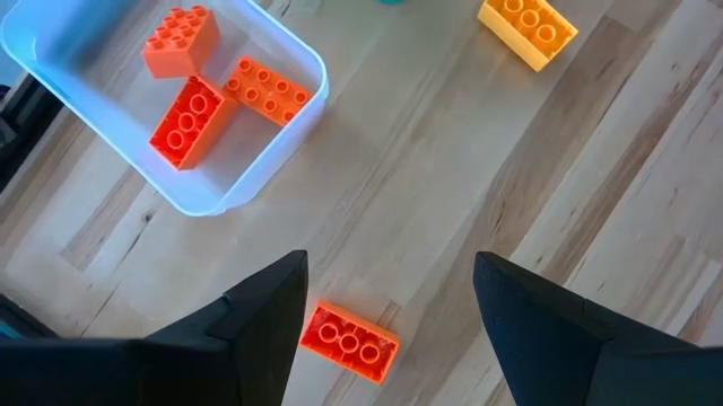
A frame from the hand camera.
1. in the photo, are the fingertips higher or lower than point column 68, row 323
higher
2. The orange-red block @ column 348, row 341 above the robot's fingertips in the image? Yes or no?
no
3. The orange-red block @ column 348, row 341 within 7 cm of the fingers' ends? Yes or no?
no
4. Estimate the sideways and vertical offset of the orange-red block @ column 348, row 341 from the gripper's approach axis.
2.1 cm to the left, 12.3 cm down
